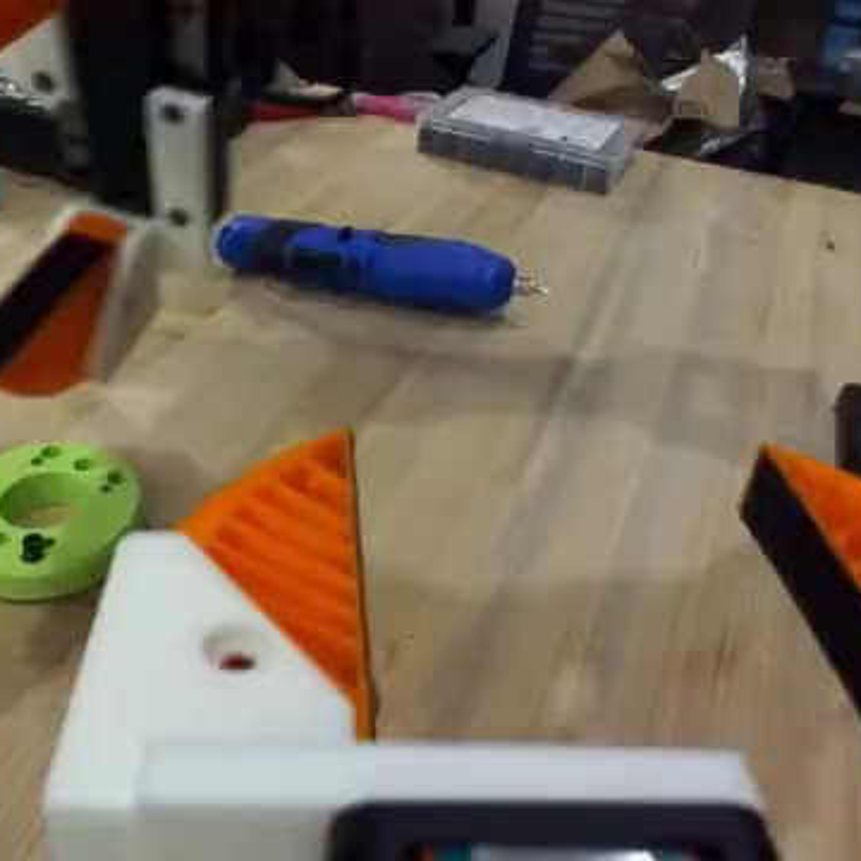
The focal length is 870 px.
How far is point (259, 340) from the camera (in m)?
0.552
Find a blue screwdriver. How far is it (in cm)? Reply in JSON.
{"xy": [448, 276], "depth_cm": 56.9}
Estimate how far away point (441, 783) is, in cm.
8.4
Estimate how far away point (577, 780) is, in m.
0.084
